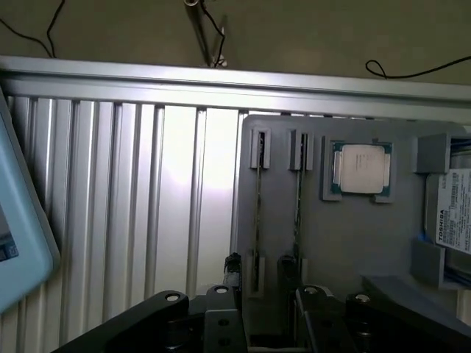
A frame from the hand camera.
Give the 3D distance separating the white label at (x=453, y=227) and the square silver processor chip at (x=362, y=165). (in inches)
~3.2 inches.
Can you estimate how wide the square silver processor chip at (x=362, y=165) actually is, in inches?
~1.9 inches.
